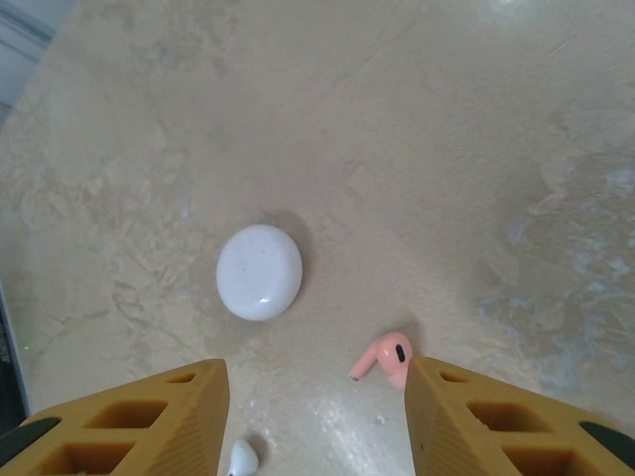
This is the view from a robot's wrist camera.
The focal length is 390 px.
closest to lens, pixel (264, 308) or pixel (533, 353): pixel (533, 353)
measured depth of pixel (340, 394): 7 inches
depth of pixel (238, 132): 10 inches
depth of pixel (425, 89): 7 inches
camera depth of pixel (509, 360): 6 inches
spatial distance pixel (340, 394) to pixel (533, 353): 3 inches
dist pixel (264, 308) to pixel (22, 227): 13 inches
distance camera to pixel (22, 227): 15 inches
